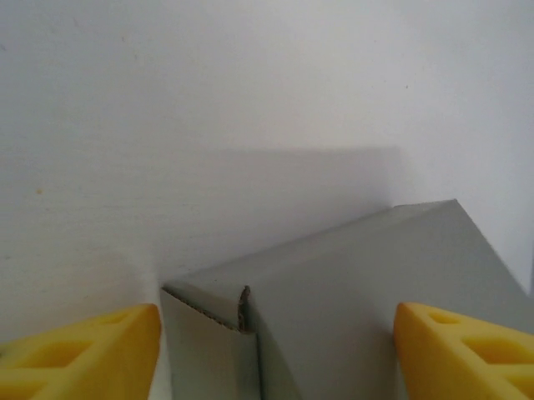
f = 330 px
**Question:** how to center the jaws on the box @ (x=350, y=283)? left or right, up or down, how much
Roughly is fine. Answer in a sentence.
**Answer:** To line the gripper up with the box @ (x=350, y=283), it should move 23 mm right and 7 mm up.

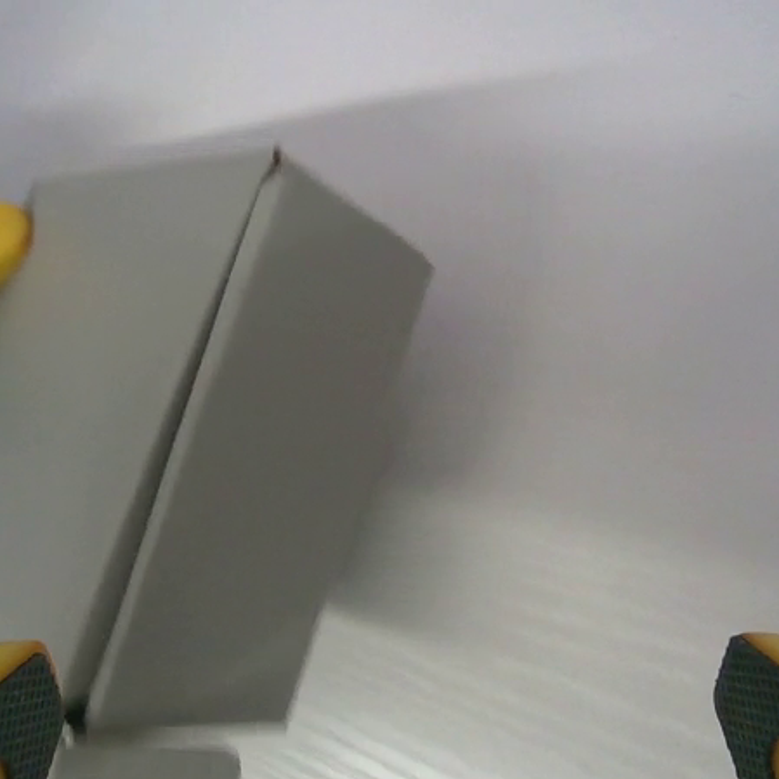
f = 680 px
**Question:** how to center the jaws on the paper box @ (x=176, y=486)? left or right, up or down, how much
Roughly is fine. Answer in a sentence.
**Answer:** To line the gripper up with the paper box, it should move 36 mm left and 13 mm up.

